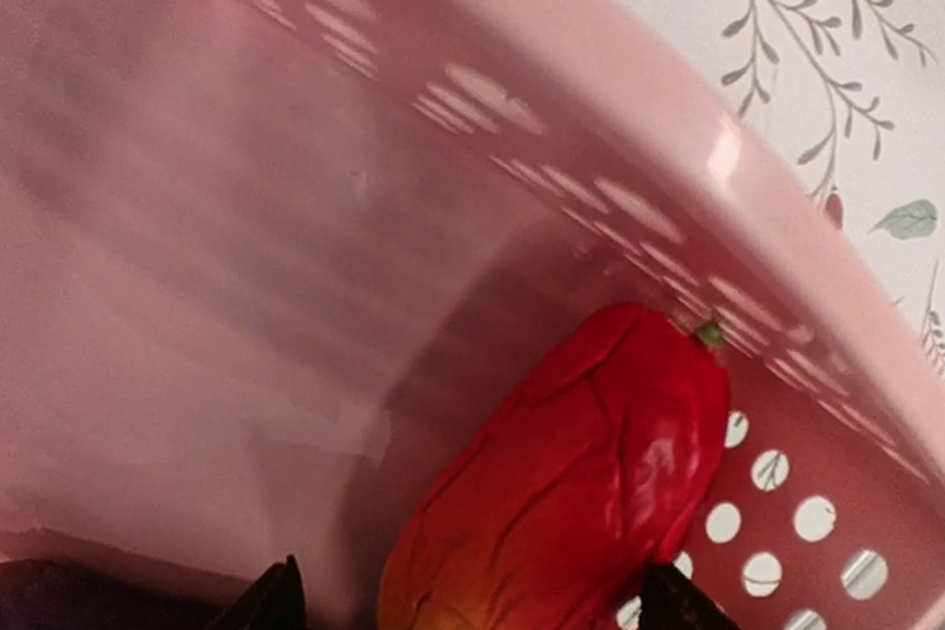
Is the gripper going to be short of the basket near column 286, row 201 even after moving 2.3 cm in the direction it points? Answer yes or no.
Yes.
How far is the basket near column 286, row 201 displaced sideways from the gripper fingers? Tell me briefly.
3.7 cm left.
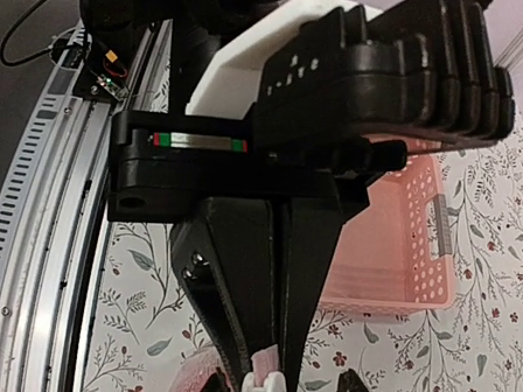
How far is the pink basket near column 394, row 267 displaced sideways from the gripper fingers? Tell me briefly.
15.0 cm right.
